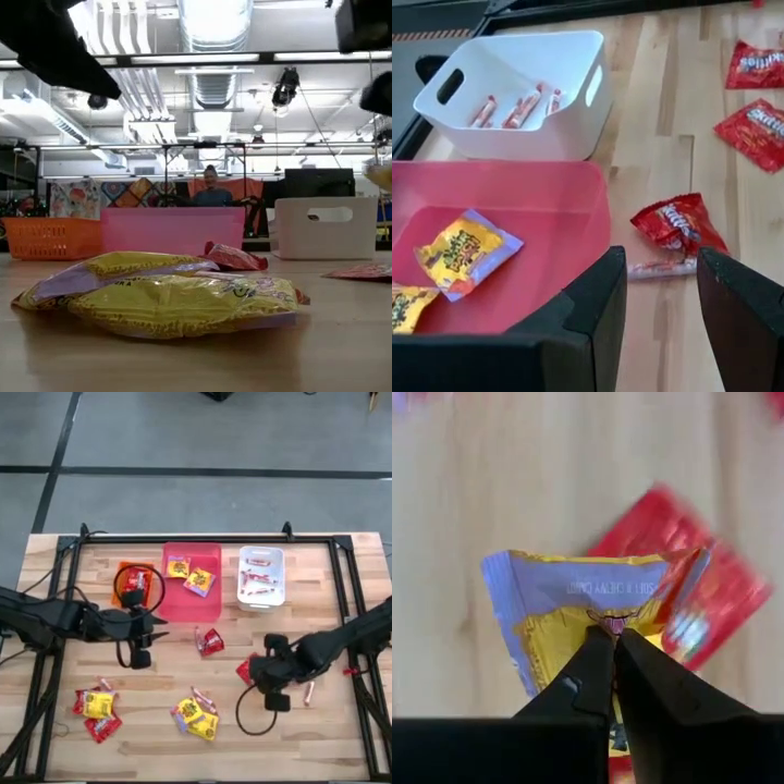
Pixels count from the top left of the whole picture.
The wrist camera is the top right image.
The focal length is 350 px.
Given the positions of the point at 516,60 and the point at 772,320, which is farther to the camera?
the point at 516,60

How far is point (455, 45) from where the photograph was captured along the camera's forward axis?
269.5 cm

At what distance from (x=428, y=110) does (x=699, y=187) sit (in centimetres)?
31.2

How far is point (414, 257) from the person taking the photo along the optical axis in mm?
385

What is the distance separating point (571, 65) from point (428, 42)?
2875 millimetres

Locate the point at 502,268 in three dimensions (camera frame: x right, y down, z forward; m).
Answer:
(-0.080, 0.069, 0.346)

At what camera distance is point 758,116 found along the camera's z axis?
359 millimetres

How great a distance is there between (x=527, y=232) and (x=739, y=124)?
0.25 m

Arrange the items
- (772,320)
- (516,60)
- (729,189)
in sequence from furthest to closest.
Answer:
(516,60), (729,189), (772,320)

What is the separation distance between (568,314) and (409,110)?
8.420 ft

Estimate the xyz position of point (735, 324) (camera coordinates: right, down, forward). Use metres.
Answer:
(0.032, 0.028, 0.072)

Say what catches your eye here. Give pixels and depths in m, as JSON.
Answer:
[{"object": "pink basket", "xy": [442, 187], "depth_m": 0.386}]

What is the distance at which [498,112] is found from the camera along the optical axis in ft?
1.60

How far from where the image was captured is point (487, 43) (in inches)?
18.28

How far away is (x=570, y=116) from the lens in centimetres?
34.2

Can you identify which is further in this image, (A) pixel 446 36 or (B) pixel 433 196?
(A) pixel 446 36

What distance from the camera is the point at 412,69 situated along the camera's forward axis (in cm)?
264.9

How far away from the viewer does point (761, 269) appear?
27.1 centimetres
